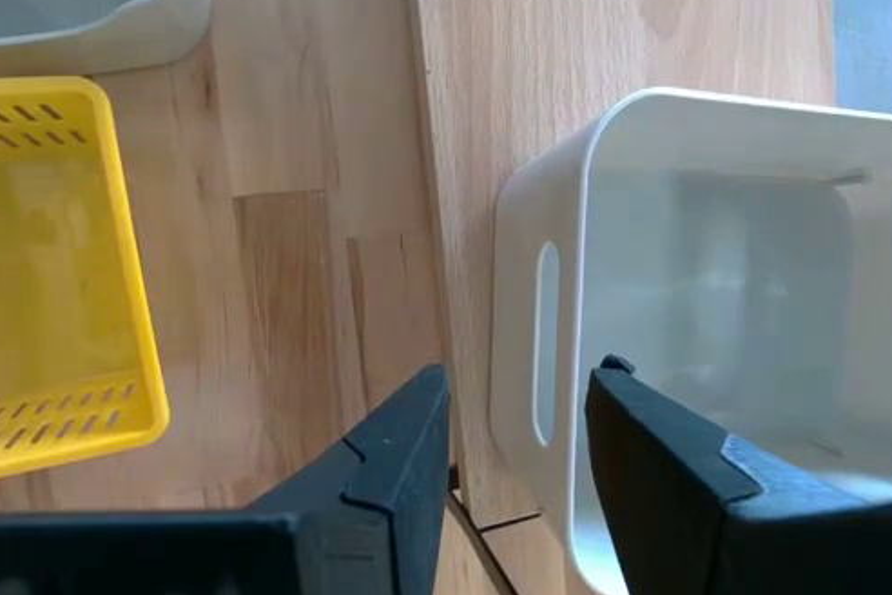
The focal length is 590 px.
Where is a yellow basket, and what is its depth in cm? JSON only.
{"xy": [22, 390], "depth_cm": 22.0}
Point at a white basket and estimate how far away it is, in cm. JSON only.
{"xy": [764, 245], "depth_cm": 27.9}
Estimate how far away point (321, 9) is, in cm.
24.7
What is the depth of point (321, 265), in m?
0.254
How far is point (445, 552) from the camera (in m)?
0.282
